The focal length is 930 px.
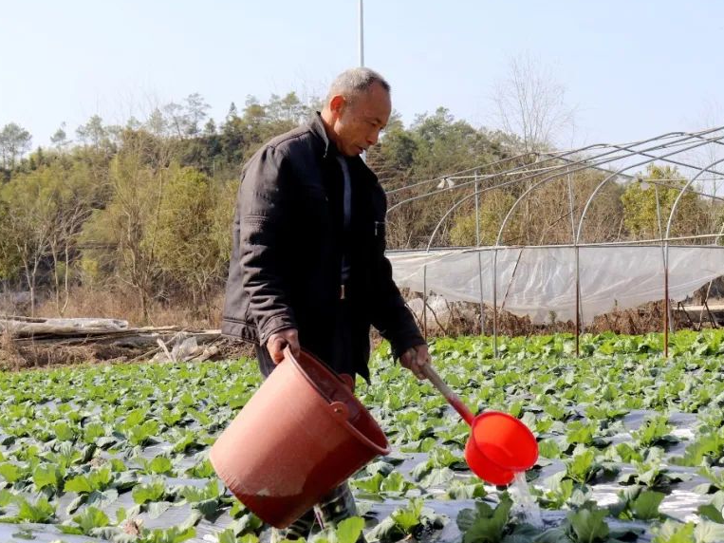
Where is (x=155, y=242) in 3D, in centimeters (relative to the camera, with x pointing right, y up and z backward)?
(-591, 83, -2657)

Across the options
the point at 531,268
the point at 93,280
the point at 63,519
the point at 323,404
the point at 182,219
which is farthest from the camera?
the point at 93,280

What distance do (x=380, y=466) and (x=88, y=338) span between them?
14.8 metres

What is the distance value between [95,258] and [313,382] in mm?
30744

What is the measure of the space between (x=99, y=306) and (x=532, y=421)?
75.9ft

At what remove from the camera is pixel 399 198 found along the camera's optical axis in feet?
85.2

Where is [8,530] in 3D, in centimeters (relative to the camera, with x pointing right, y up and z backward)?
(-117, -86, -308)

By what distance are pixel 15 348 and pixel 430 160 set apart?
16979 mm

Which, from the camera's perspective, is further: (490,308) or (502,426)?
(490,308)

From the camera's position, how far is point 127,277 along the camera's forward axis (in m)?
28.1

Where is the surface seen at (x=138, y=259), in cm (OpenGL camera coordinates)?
(-641, 34, -2663)

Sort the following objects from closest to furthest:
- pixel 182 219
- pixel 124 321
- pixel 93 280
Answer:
pixel 124 321
pixel 182 219
pixel 93 280

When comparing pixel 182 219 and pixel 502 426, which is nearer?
pixel 502 426

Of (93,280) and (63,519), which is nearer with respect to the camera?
(63,519)

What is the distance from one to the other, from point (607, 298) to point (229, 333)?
1282 centimetres

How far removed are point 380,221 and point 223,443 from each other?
0.90 meters

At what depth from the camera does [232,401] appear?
21.7 feet

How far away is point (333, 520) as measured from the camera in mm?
2723

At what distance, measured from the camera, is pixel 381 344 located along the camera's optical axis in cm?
1374

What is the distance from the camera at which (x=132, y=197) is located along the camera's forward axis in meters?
27.5

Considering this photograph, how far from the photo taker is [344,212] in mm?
2915

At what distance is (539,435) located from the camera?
4.52m

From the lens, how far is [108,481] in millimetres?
3797
